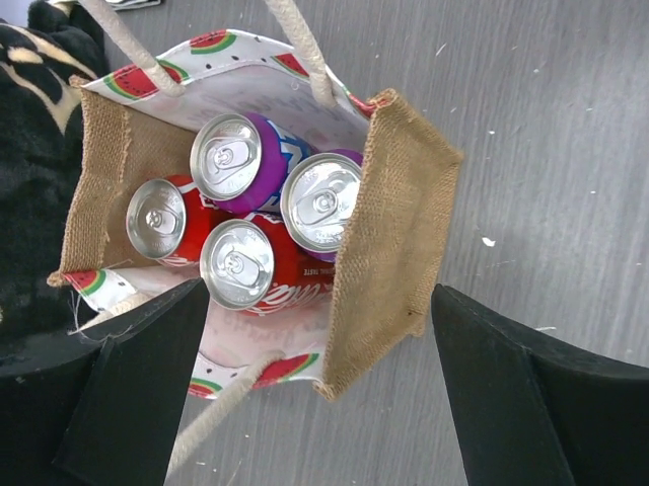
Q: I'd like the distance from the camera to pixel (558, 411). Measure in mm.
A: About 70 mm.
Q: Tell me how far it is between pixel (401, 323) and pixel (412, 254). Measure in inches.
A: About 1.9 in.
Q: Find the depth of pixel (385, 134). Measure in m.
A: About 0.177 m.
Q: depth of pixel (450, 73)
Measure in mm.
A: About 298 mm.
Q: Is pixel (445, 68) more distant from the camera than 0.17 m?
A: Yes.
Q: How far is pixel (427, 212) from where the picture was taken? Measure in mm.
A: About 274 mm.
